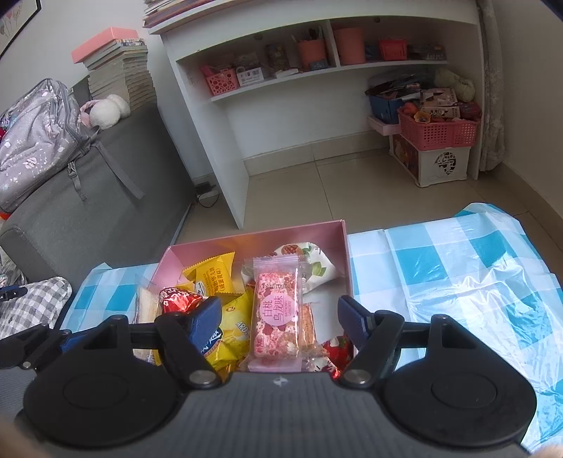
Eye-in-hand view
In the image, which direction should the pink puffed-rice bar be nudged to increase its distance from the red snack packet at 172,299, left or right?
right

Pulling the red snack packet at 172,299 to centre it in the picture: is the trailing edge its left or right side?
left

